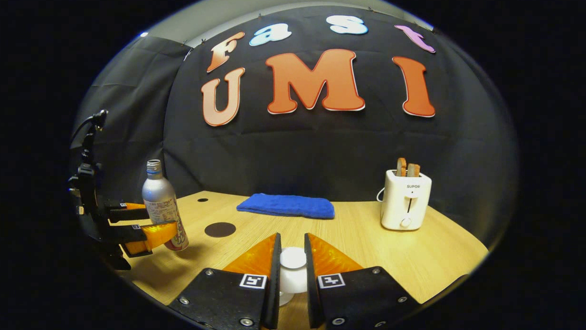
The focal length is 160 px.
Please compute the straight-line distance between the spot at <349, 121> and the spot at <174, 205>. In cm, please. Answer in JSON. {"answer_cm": 56.8}
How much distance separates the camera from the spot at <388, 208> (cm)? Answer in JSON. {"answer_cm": 33.3}
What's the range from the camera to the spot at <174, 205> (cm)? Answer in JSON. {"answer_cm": 19.2}
